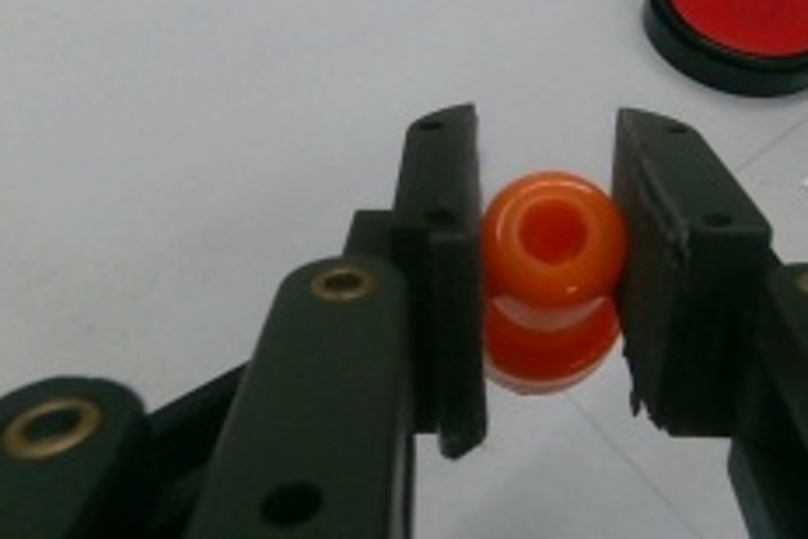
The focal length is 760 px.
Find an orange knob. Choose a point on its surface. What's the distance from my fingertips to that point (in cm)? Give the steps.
Where the fingertips would meet: pixel (526, 212), depth ~ 10.8 cm
Orange knob: pixel (550, 222), depth ~ 10.5 cm
Forward = object depth - fingertip depth = 10.5 - 10.8 = -0.3 cm
Right of the fingertips ~ 0.3 cm
Down from the fingertips ~ 0.1 cm
Total distance = sqrt(forward**2 + right**2 + down**2) = sqrt((-0.3)**2 + 0.3**2 + 0.1**2) = 0.4 cm
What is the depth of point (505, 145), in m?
0.23
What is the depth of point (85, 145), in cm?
21.7
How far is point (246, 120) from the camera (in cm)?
22.7
